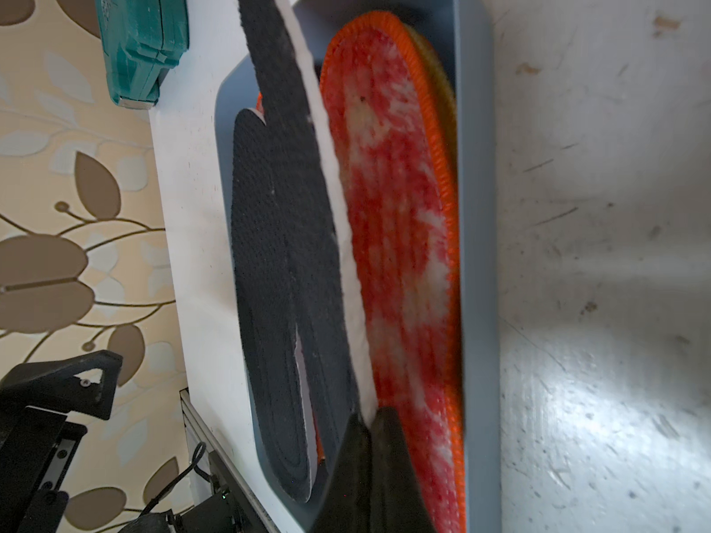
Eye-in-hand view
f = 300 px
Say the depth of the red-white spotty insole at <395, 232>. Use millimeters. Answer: Roughly 116 mm from the viewpoint.
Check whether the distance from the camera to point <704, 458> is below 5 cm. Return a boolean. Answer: false
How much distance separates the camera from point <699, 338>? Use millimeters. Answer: Estimated at 80 mm.
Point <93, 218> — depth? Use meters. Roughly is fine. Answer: About 0.56 m.
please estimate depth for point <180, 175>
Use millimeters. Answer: It's roughly 435 mm from the lens.
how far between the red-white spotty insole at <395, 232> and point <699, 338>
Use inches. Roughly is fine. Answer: approx 4 in
